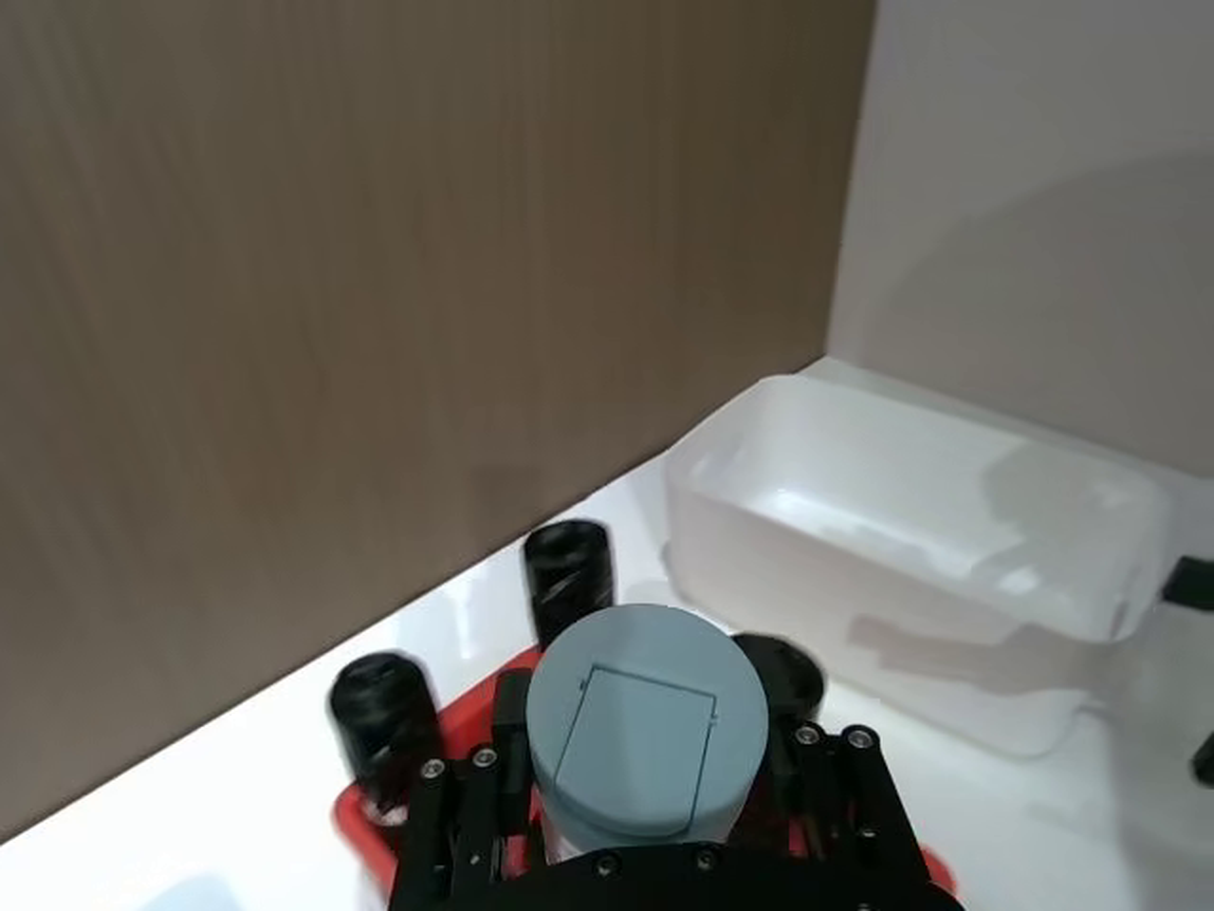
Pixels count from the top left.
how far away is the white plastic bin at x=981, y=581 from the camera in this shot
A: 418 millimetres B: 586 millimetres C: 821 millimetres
B: 586 millimetres

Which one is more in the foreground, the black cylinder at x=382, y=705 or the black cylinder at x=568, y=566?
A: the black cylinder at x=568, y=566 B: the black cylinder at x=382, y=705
B: the black cylinder at x=382, y=705

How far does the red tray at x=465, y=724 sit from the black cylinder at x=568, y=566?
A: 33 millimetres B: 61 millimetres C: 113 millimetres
C: 113 millimetres

